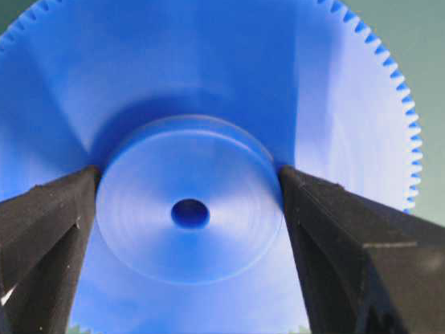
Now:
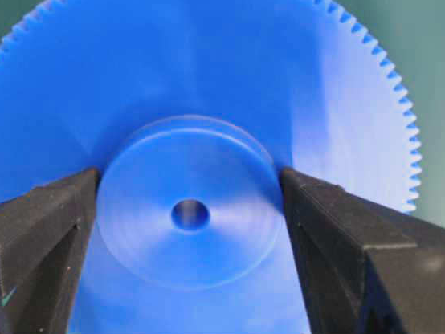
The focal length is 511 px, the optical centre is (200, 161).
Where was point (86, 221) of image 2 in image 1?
moved
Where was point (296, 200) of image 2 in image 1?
on the gripper
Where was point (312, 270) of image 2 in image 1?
on the gripper
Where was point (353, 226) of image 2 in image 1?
on the gripper
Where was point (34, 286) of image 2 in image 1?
on the gripper
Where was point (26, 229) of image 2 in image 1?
on the gripper
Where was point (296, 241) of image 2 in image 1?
on the gripper
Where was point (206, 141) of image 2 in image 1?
moved
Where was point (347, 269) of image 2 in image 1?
on the gripper
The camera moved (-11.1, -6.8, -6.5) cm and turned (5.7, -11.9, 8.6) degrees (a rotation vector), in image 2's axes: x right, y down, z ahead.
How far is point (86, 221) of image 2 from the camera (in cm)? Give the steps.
In image 1: it moved, so can't triangulate
Depth by eye ~ 16.0 cm
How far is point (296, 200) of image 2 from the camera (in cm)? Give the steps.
In image 1: it moves with the camera, so can't triangulate
Depth by eye ~ 14.0 cm
